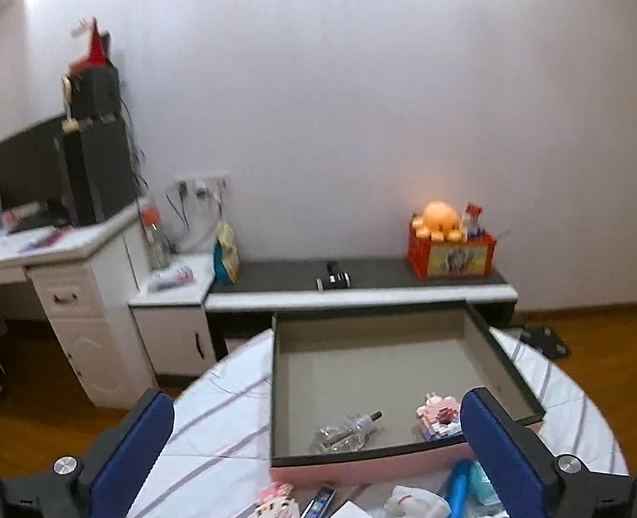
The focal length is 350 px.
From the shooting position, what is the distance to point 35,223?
45.40 inches

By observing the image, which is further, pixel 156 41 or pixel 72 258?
pixel 156 41

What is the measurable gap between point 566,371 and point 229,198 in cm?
172.0

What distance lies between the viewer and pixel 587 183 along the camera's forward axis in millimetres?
1361

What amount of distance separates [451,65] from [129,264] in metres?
1.479

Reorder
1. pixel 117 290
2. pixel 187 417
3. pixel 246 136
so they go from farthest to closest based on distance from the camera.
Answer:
pixel 246 136 > pixel 117 290 > pixel 187 417

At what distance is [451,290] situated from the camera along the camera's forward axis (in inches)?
48.50

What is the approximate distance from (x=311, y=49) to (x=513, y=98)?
34.24 inches

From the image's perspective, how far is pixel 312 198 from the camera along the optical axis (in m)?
1.398

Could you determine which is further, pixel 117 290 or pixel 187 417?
pixel 117 290

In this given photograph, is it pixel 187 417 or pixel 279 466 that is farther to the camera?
pixel 187 417

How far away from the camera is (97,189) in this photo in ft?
3.361

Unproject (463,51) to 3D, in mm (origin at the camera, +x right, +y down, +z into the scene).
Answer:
(588, -863, 1147)

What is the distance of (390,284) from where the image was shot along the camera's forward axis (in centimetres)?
127.1

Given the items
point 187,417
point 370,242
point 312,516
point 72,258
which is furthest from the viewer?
point 370,242

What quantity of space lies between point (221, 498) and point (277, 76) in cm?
131.5

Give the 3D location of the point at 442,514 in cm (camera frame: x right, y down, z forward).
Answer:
(10.4, 20.7, 21.4)

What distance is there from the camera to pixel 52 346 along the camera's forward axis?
59.93 inches

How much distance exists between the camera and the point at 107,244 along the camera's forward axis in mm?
1023

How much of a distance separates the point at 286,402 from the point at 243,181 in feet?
3.695

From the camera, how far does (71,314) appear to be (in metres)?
0.969

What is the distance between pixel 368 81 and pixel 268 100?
38.8 centimetres

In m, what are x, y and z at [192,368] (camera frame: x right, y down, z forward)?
(-0.501, 0.427, 1.269)
